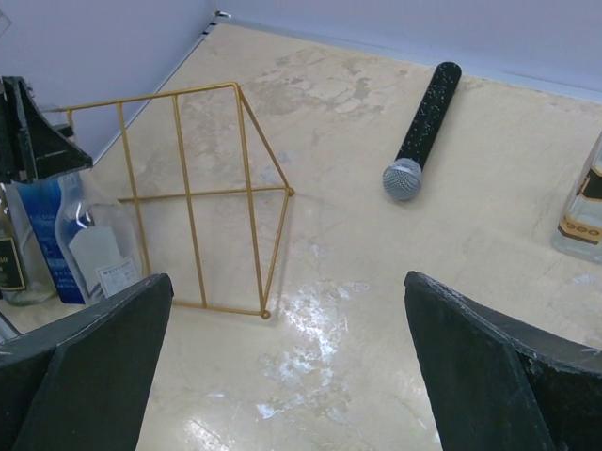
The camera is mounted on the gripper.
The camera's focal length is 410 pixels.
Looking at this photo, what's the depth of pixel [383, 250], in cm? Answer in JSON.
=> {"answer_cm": 53.3}
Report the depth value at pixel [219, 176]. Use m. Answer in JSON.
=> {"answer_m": 0.671}
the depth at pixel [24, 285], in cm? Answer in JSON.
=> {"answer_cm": 58.5}
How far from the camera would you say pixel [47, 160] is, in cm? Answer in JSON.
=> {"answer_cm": 41.0}
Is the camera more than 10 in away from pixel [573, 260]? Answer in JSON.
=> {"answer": true}
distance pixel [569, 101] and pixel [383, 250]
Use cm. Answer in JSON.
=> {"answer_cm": 32.9}
